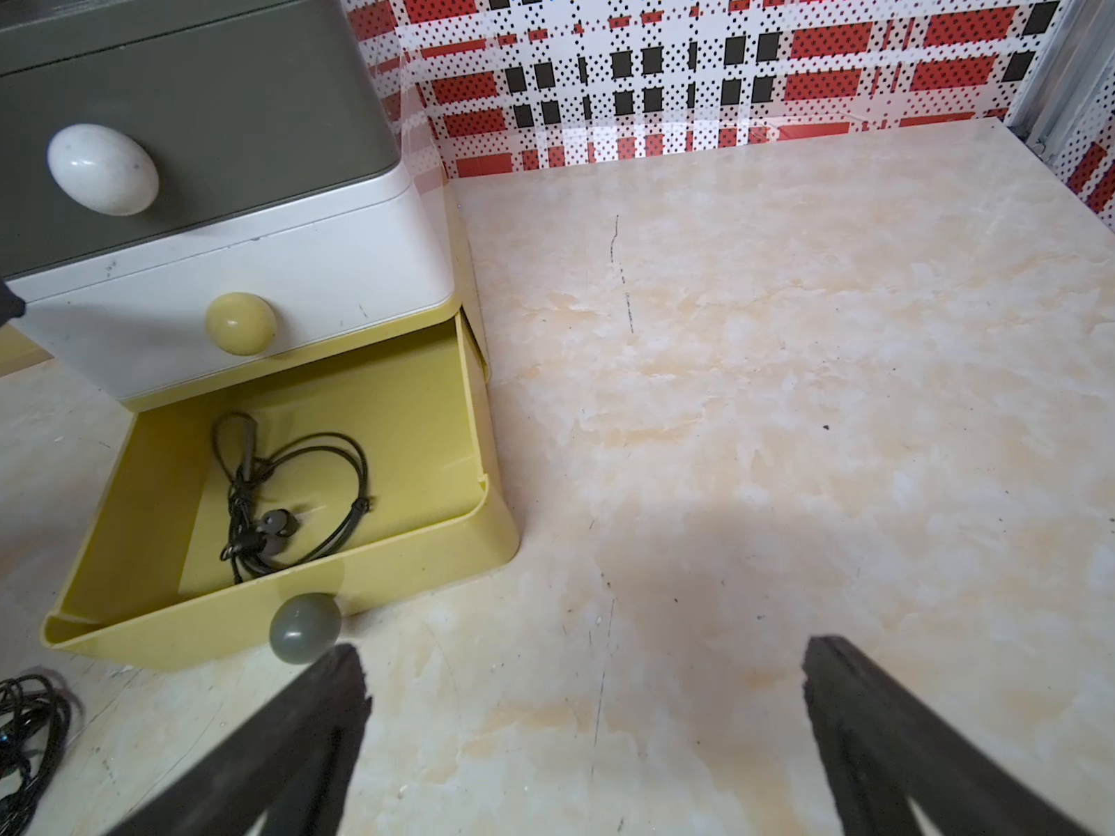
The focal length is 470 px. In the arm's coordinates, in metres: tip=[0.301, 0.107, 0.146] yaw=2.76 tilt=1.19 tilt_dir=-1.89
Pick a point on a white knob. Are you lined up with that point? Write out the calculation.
White knob: pixel (102, 169)
Going straight down, the gripper lands at: (630, 767)
Error right in the image ≈ -0.168 m
Error up in the image ≈ 0.145 m
Image right, in the arm's axes = (cos(yaw), sin(yaw)) = (cos(2.76), sin(2.76)) = (-0.928, 0.372)
Image up, in the arm's axes = (-sin(yaw), cos(yaw)) = (-0.372, -0.928)
Move = error right × image right + error up × image up = -0.168 × (-0.928, 0.372) + 0.145 × (-0.372, -0.928) = (0.102, -0.197) m
Goal = tip + move = (0.301, 0.107) + (0.102, -0.197) = (0.403, -0.090) m
Distance to move = √(0.102² + (-0.197)²) = 0.222 m
Lined up (within 0.02 m)? 0.222 ≥ 0.02, so no
